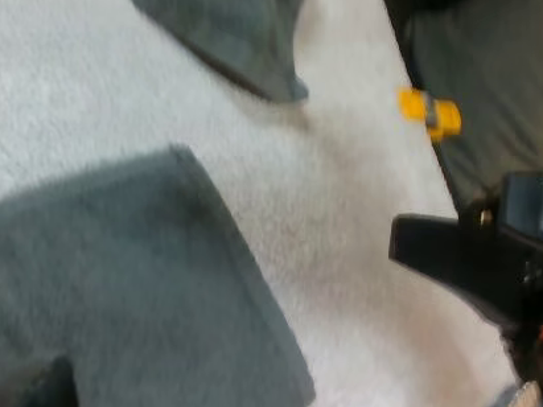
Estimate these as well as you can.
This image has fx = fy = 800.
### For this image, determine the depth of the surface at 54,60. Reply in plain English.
Measured from the camera, the surface at 54,60 is 14.6 inches away.

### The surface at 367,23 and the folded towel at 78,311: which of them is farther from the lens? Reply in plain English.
Between the surface at 367,23 and the folded towel at 78,311, the one lying at greater depth is the surface at 367,23.

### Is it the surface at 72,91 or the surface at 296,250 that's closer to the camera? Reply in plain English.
Of the surface at 72,91 and the surface at 296,250, the camera is closer to the surface at 72,91.

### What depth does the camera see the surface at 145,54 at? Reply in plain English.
The camera is separated from the surface at 145,54 by 16.6 inches.

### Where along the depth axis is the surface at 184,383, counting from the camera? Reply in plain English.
The photo places the surface at 184,383 at a depth of 14.7 inches.

